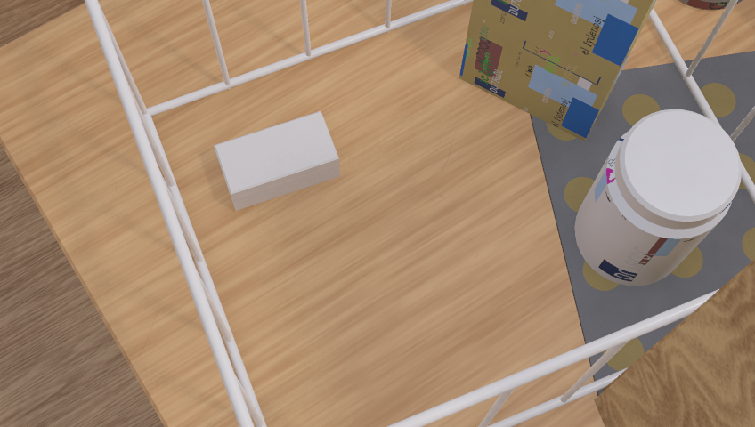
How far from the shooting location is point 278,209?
0.612 metres

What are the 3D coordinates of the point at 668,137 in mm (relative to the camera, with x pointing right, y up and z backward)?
(141, 37, -508)

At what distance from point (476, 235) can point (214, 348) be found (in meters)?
0.231

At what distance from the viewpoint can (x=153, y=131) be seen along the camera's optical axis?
619 mm

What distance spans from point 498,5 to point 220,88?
181 millimetres

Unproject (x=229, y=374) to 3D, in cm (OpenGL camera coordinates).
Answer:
(-5.8, -6.3, -41.2)

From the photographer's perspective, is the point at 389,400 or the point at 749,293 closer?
the point at 749,293

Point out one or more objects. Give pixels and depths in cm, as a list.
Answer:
- jar (657,197): 49.7 cm

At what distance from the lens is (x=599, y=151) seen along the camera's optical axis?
2.047 feet

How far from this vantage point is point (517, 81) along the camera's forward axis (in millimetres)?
605

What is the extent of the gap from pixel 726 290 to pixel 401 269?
260 millimetres

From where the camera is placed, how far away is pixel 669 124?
0.510 meters

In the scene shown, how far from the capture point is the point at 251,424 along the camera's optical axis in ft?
1.333

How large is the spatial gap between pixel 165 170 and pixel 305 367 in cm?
13.5

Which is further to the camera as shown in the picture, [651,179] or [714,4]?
[714,4]

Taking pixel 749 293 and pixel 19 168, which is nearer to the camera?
pixel 749 293

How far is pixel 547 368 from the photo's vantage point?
0.414m

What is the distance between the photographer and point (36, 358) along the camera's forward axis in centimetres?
137.5
